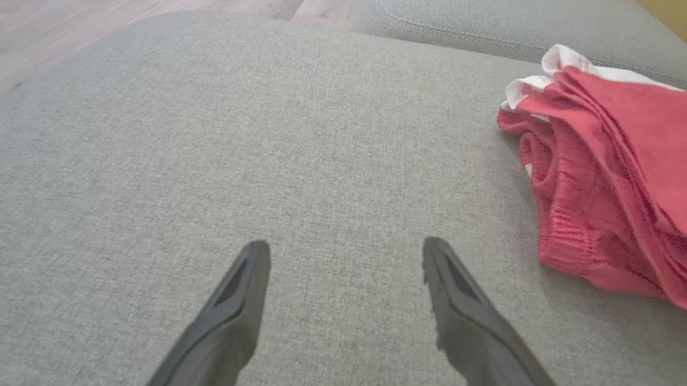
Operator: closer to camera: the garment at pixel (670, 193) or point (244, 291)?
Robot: Point (244, 291).
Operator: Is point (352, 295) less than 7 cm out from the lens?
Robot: No.
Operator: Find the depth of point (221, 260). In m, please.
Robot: 0.166 m.
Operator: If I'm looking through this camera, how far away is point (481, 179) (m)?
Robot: 0.219 m.
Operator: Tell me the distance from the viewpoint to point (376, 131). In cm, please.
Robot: 24.3 cm.
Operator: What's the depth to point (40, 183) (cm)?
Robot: 19.1 cm.
